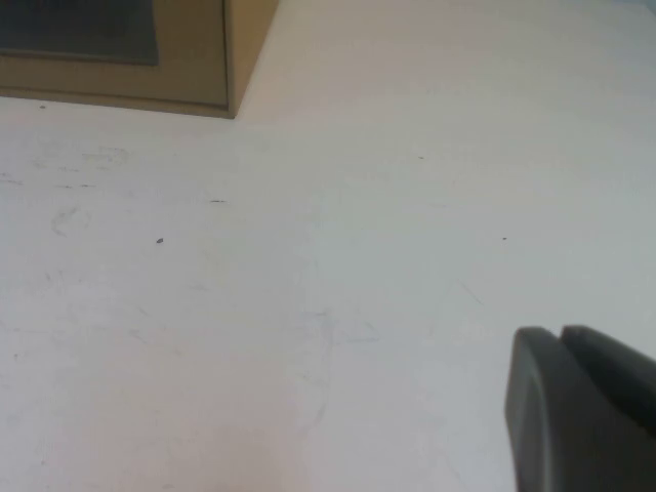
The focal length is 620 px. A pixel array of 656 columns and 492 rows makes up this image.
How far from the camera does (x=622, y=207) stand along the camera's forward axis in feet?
1.24

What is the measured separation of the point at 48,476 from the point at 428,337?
16.8cm

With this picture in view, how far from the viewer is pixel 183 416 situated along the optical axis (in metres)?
0.25

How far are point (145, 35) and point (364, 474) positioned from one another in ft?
1.05

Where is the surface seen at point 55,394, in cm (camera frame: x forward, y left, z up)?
(25.8, 10.9, -5.8)

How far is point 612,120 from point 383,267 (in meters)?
0.25

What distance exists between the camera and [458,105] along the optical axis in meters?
0.47

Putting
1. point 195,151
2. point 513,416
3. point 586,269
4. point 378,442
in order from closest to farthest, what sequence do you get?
point 513,416 → point 378,442 → point 586,269 → point 195,151

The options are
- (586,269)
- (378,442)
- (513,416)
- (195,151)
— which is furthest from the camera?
(195,151)

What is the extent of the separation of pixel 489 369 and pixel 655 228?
161 millimetres

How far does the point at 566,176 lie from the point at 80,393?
313 mm

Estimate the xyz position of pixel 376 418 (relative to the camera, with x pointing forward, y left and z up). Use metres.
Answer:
(0.255, -0.023, -0.068)

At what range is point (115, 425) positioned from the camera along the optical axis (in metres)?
0.25

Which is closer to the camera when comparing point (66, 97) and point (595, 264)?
point (595, 264)

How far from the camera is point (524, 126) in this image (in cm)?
45.0

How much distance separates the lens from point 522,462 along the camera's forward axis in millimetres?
108

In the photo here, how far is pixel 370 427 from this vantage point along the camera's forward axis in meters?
0.25

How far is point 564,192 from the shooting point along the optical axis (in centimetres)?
38.8

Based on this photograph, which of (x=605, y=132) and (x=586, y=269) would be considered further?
(x=605, y=132)

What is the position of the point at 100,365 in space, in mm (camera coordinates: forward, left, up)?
(270, 95, -49)

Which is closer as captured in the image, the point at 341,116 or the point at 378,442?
the point at 378,442

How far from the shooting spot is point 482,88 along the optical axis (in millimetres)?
494
